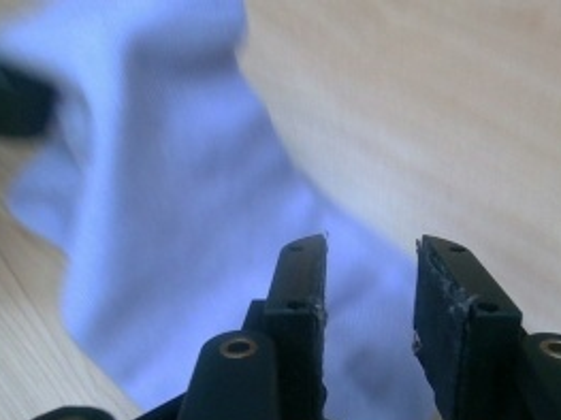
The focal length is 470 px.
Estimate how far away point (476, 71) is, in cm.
19.9
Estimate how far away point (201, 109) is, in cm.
16.1
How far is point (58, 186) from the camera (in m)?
0.18
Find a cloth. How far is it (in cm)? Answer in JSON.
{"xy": [161, 188], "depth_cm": 15.5}
